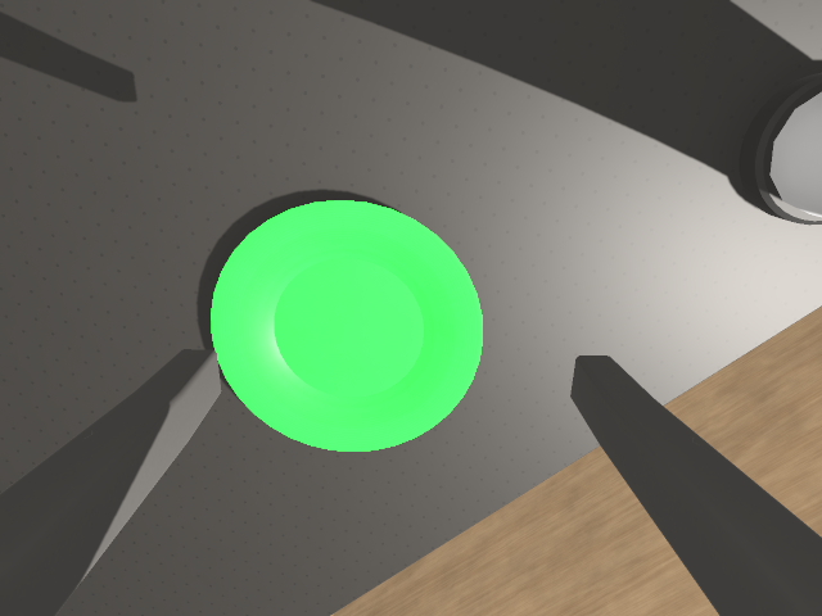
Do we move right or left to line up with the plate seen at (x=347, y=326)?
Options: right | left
left
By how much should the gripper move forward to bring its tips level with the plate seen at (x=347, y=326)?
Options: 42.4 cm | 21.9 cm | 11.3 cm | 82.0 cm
21.9 cm
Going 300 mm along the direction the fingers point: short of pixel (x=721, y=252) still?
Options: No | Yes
No
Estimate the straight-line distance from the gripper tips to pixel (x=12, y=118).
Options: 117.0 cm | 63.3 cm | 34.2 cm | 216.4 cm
34.2 cm
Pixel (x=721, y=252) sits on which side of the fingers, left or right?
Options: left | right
right
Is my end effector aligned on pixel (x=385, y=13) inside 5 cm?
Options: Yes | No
No
